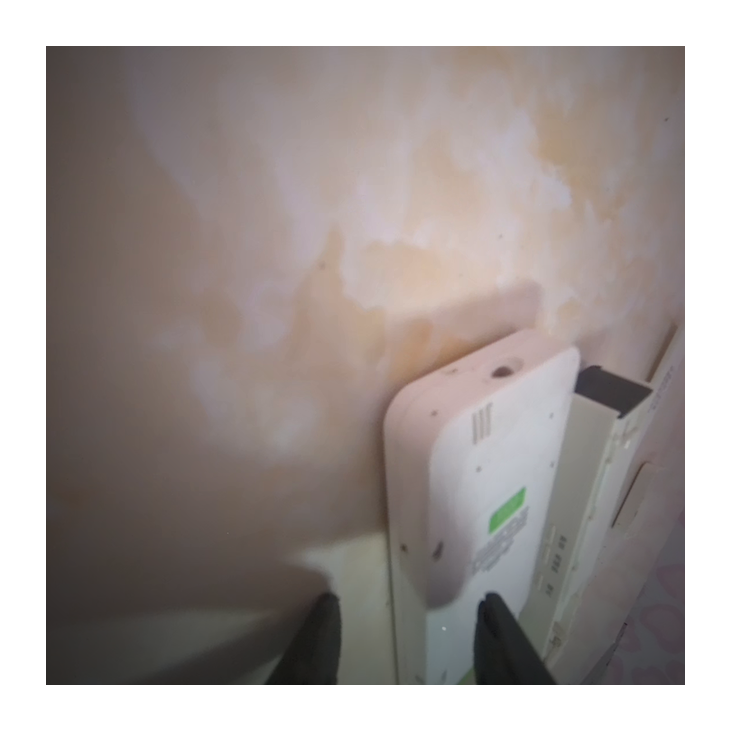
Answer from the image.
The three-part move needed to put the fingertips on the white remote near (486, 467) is 1.8 centimetres to the right, 3.5 centimetres up and 0.9 centimetres forward.
